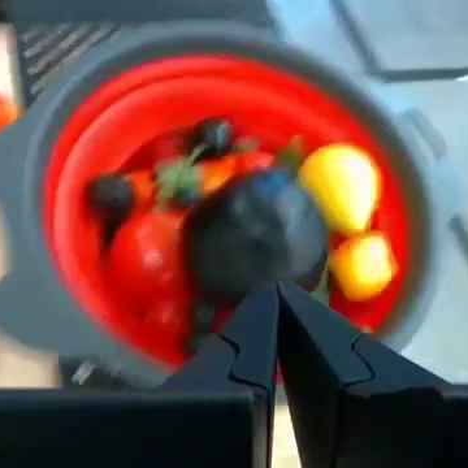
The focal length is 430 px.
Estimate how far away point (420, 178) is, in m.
0.226
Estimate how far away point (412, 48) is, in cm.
205.4
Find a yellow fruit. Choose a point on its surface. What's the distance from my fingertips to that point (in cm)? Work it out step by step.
Where the fingertips would meet: at (284, 304), depth ≈ 10.9 cm
Yellow fruit: at (337, 174), depth ≈ 22.5 cm
Forward = object depth − fingertip depth = 22.5 − 10.9 = 11.6 cm
Right of the fingertips ≈ 4.0 cm
Down from the fingertips ≈ -4.9 cm
Total distance = √(forward² + right² + down²) = √(11.6² + 4.0² + (-4.9)²) = 13.2 cm
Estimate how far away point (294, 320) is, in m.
0.083
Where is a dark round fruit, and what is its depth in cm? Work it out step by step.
Pixel: (215, 129)
Opposite edges: (195, 139), (233, 139)
Size in the image = 233 − 195 = 38 px
Actual size ≈ 2.1 cm
Depth = focal length × actual size ÷ size in the image = 430 × 2.1 ÷ 38 = 23.8 cm
